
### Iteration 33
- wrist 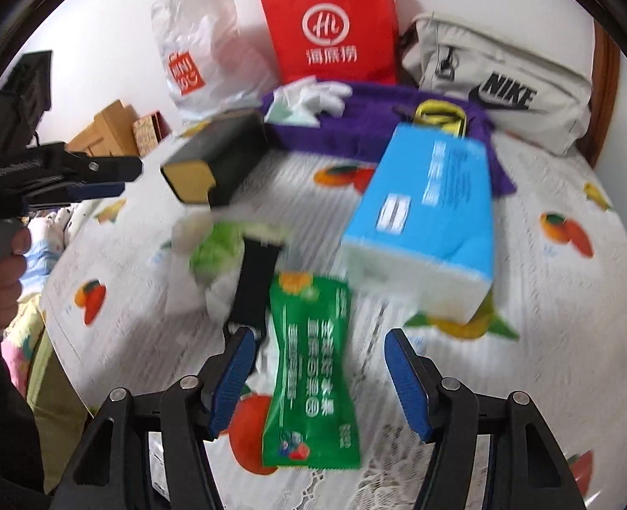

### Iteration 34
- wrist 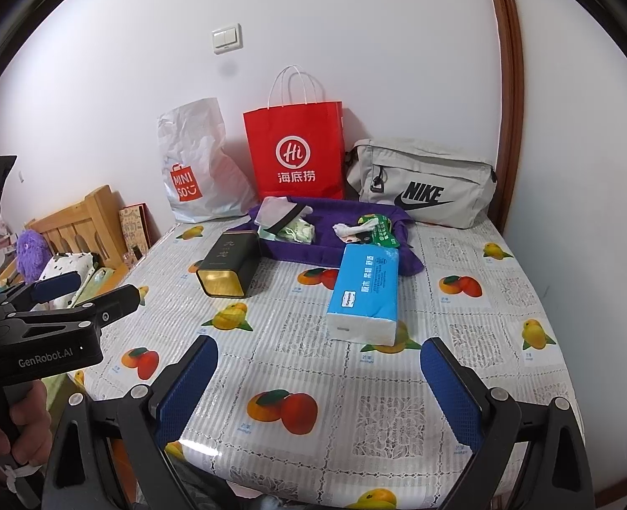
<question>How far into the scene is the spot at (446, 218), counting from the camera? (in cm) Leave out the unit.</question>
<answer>55.1</answer>
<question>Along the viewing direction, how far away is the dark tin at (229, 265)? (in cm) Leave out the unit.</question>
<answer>39.7</answer>
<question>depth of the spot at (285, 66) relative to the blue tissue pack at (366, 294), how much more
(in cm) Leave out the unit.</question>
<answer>24.2</answer>
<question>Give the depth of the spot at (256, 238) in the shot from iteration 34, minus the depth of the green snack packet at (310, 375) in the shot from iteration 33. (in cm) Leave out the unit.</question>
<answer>33.9</answer>
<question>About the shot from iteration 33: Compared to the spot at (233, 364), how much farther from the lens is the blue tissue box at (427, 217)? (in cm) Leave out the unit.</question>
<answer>4.9</answer>
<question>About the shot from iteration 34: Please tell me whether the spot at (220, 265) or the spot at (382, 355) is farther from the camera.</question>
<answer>spot at (220, 265)</answer>
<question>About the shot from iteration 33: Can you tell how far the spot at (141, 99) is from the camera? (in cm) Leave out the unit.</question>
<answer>65.6</answer>
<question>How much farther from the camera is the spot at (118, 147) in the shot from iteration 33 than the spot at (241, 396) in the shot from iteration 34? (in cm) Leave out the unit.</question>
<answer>44.1</answer>
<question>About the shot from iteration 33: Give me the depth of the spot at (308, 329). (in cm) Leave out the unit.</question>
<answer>15.1</answer>
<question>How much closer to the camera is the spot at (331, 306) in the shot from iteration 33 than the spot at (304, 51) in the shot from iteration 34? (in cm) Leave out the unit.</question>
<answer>37.6</answer>
